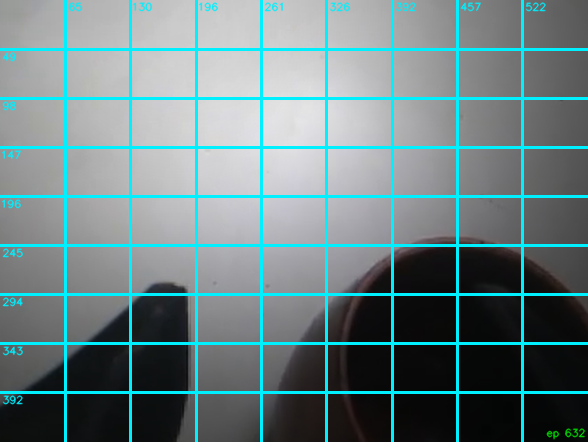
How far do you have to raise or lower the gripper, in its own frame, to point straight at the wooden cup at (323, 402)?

You need 31 mm down.

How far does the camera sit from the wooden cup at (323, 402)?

About 149 mm.

